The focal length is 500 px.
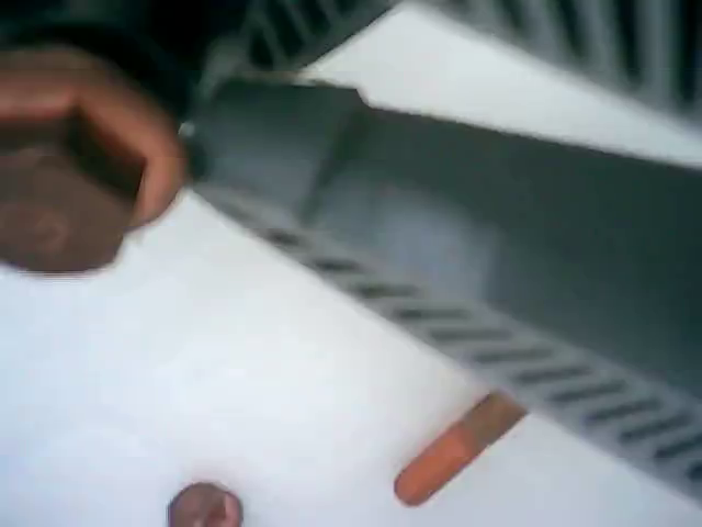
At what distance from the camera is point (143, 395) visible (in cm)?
23.4

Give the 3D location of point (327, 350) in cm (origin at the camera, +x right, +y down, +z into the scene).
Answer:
(-0.9, 4.9, 25.5)

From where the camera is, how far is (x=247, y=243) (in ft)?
0.980

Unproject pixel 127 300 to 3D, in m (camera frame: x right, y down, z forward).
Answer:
(-0.116, 0.024, 0.268)

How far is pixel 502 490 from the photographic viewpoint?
21.5 centimetres

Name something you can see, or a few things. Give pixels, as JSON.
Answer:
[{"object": "dark sleeve", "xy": [111, 43]}]

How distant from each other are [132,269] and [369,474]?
0.170 m

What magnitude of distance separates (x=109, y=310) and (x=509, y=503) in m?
0.215

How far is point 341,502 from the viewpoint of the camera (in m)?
0.209

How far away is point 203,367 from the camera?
0.245 metres

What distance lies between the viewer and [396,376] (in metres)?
0.247

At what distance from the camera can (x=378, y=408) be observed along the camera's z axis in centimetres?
23.6

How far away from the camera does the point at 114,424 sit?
0.224 m

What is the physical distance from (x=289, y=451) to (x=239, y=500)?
0.027 metres

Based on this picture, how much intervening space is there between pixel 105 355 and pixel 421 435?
157 millimetres

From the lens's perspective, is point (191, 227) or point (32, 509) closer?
point (32, 509)

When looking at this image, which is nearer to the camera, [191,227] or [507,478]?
[507,478]
